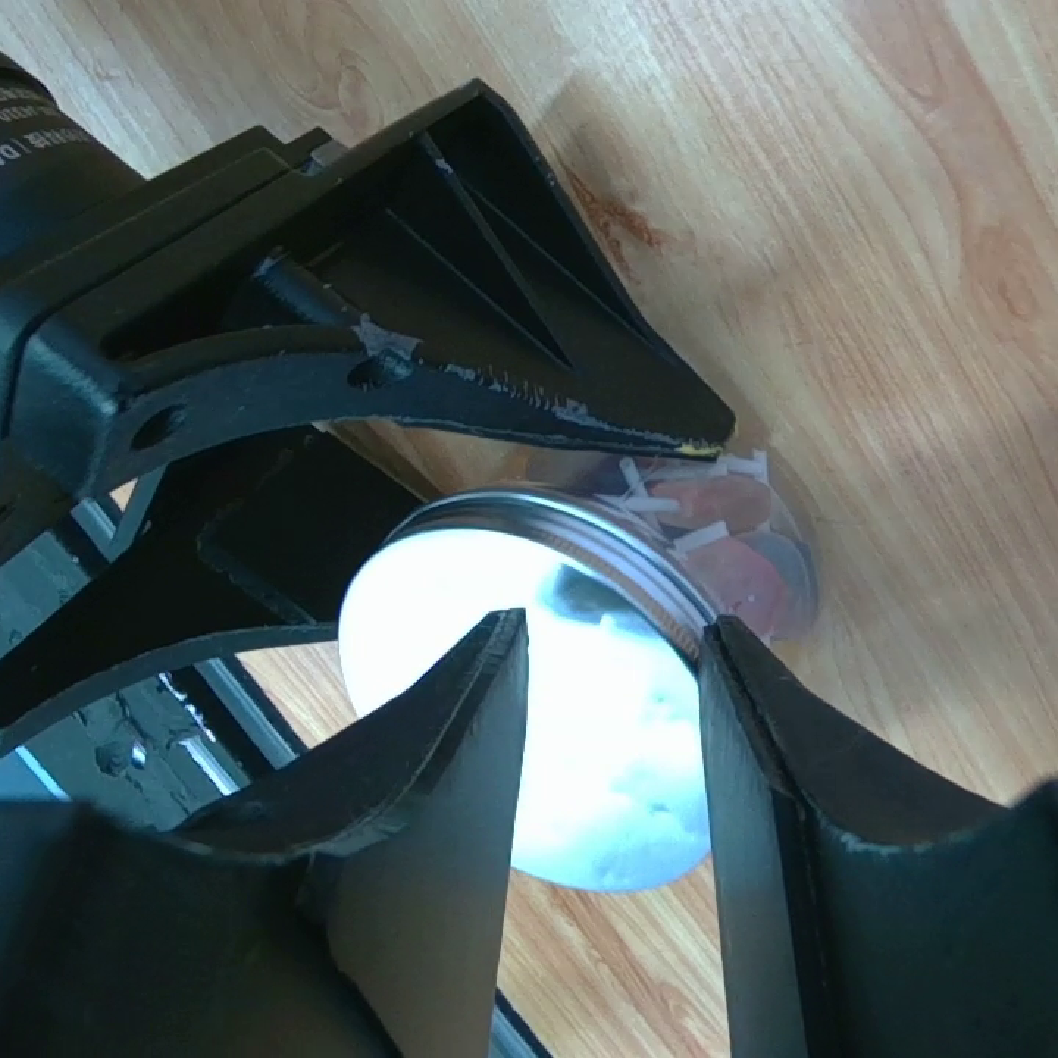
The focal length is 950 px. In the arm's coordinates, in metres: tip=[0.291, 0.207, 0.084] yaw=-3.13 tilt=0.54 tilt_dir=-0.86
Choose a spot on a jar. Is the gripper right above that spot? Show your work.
Jar: pixel (766, 563)
Spot straight below the gripper: (619, 616)
Offset right in the picture ≈ 0.015 m
Offset up in the picture ≈ -0.009 m (measured in the arm's xy plane; from this camera angle, the point appears above the landing spot)
Picture right, in the arm's axes = (cos(yaw), sin(yaw)) = (cos(-3.13), sin(-3.13)) = (-1.000, -0.012)
Picture up, in the arm's axes = (-sin(yaw), cos(yaw)) = (0.012, -1.000)
Move = offset right * picture right + offset up * picture up = 0.015 * (-1.000, -0.012) + (-0.009) * (0.012, -1.000) = (-0.015, 0.009) m
New position = tip + move = (0.291, 0.207) + (-0.015, 0.009) = (0.276, 0.216) m
Distance to move = sqrt((-0.015)^2 + 0.009^2) = 0.017 m
Lined up (within 0.02 m)? 0.017 < 0.02, so yes
